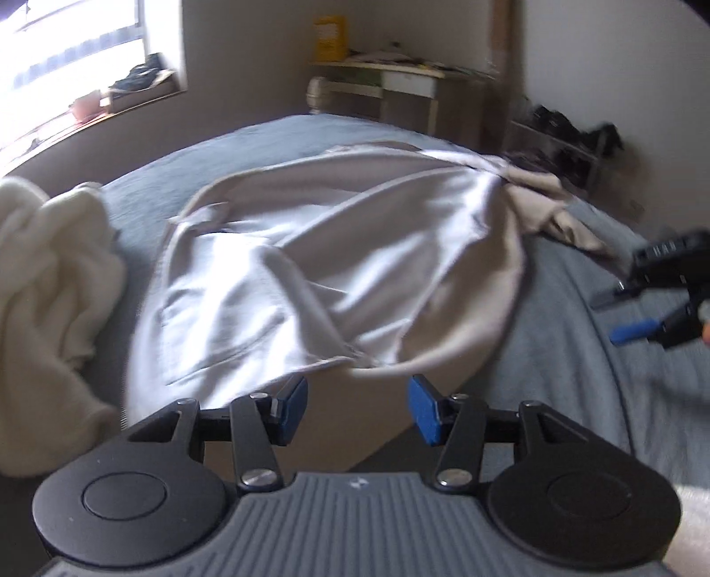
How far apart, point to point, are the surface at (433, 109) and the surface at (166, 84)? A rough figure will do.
1291 millimeters

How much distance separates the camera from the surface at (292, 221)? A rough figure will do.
It's 466 millimeters away.

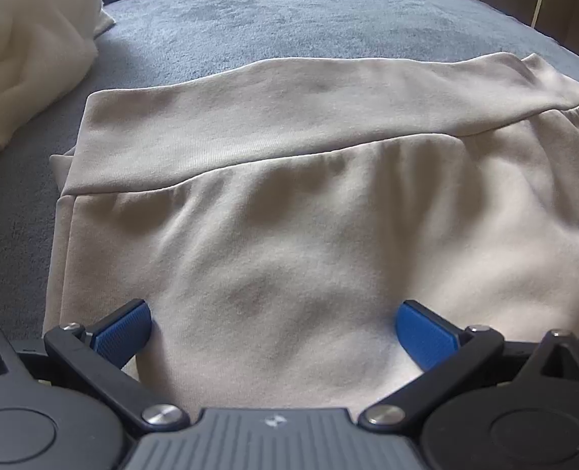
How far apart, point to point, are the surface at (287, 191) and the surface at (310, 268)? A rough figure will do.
40 millimeters

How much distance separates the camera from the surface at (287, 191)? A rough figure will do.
It's 175 millimeters away.

